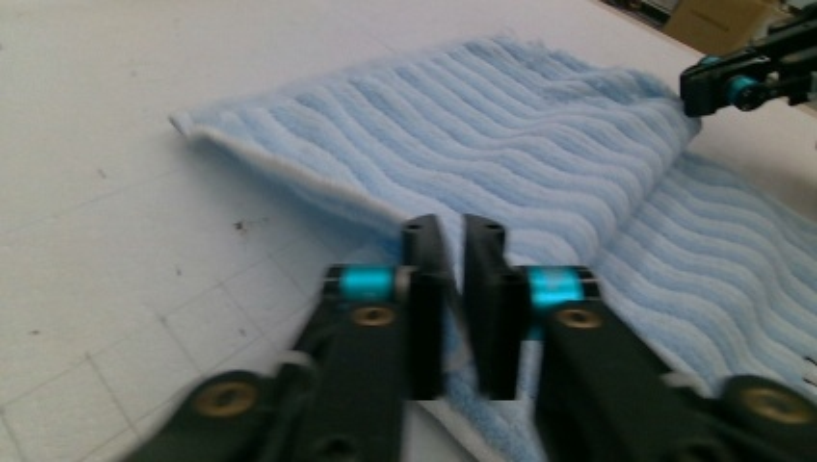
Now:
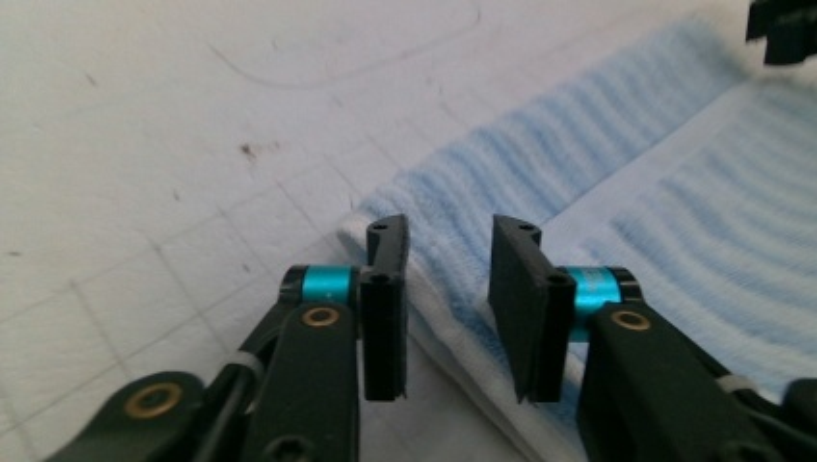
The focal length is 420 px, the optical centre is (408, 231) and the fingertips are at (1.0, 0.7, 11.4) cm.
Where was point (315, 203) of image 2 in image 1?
[301, 270]
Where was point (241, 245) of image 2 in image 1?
[238, 312]
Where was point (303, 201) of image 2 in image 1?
[291, 269]
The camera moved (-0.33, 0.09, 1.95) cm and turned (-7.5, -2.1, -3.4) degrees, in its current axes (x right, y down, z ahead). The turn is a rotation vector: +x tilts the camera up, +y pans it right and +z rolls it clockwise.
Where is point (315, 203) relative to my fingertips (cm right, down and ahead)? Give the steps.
Match in image 1: (301, 270)
Lens distortion: small
Without the rotation = (301, 270) rotated by (7.5, 2.1, 3.4) degrees = (317, 209)
Parallax in y = 209 − 203 = 6 px, too small to triangulate
Depth by eye ≈ 13.5 cm
Right of the camera = (x − centre x) × depth ÷ focal length = (315 − 408) × 13.5 ÷ 420 = -3.0 cm
Down from the camera = (y − centre y) × depth ÷ focal length = (203 − 231) × 13.5 ÷ 420 = -0.9 cm
From the fingertips = (right, down, depth) − fingertips = (-3.0, -0.9, 13.5) − (1.0, 0.7, 11.4) = (-4.0, -1.6, 2.1) cm
Is that point where the fingertips would close? no
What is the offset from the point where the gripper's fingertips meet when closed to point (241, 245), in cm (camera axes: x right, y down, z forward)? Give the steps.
Match in image 1: (238, 312)
Lens distortion: small
Without the rotation = (238, 312) rotated by (7.5, 2.1, 3.4) degrees = (255, 246)
Parallax in x = 255 − 241 = 14 px
Pixels from centre = 255 − 408 = -153 px
Depth = (focal length × move right − pixels from centre × move ahead) ÷ parallax = (420 × (-0.33) − (-153) × 1.95) ÷ 14 = (-138.6 − (-298.35)) ÷ 14 = 159.75 ÷ 14 = 11.4 cm
Right of the camera = (x − centre x) × depth ÷ focal length = (241 − 408) × 11.4 ÷ 420 = -4.5 cm
Down from the camera = (y − centre y) × depth ÷ focal length = (245 − 231) × 11.4 ÷ 420 = 0.4 cm
From the fingertips = (right, down, depth) − fingertips = (-4.5, 0.4, 11.4) − (1.0, 0.7, 11.4) = (-5.5, -0.3, 0.0) cm
Is that point where the fingertips would close? no
